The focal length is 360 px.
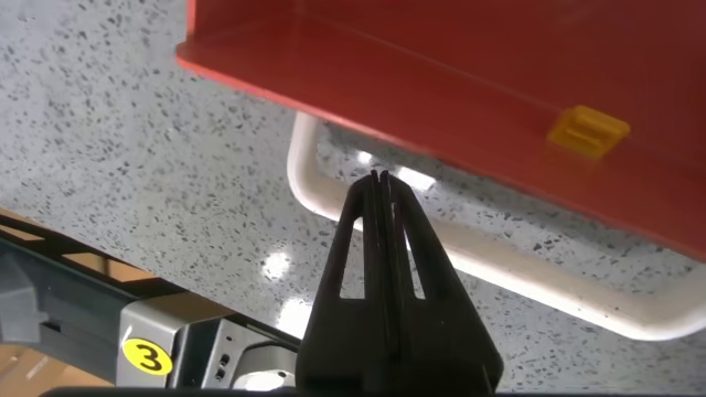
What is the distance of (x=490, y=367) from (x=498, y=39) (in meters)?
0.102

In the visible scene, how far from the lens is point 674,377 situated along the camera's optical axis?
0.593 feet

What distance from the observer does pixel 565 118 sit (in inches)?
4.44

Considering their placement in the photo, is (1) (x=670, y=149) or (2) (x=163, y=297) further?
(2) (x=163, y=297)

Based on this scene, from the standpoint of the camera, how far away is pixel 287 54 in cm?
11.1

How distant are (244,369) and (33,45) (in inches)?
11.73

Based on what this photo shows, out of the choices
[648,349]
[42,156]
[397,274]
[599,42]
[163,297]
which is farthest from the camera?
[163,297]

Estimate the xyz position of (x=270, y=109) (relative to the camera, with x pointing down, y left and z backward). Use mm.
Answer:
(-39, 34, -151)

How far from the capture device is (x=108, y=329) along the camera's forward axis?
0.328 m

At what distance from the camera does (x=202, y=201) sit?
0.189m

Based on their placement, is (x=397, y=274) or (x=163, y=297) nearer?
(x=397, y=274)

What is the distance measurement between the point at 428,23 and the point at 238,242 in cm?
14.4

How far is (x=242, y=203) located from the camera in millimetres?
183

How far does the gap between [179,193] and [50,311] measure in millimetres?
262

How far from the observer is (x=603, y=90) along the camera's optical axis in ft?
0.393

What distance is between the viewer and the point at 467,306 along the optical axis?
0.079 meters

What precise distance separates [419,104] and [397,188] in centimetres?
2.8

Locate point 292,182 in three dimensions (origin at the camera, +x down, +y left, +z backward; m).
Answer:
(-0.009, 0.025, -0.156)

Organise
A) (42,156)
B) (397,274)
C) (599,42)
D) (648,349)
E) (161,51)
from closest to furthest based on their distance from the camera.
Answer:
(397,274), (599,42), (161,51), (648,349), (42,156)

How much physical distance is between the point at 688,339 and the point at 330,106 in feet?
0.654

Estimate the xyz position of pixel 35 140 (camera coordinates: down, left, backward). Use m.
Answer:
(-0.034, 0.171, -0.193)

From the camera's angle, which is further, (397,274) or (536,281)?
(536,281)

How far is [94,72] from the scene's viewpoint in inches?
6.34
